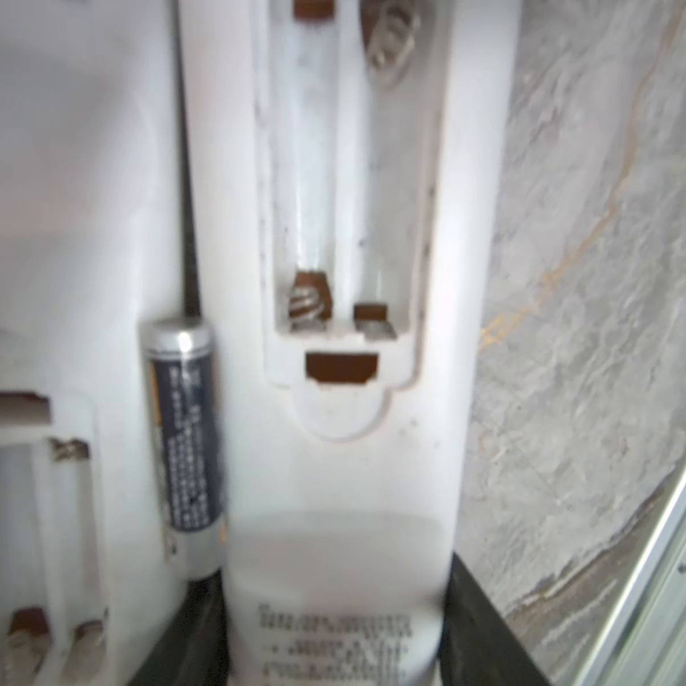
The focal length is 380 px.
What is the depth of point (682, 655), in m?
0.165
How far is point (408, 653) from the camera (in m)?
0.077
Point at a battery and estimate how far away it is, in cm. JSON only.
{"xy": [176, 339], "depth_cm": 5.8}
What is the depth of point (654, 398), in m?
0.123
